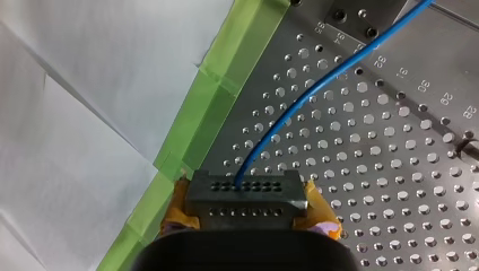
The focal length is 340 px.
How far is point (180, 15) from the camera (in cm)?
34.7
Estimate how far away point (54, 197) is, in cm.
45.6
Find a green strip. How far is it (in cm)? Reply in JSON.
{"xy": [254, 16], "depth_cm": 32.0}
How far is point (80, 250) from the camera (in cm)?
44.1
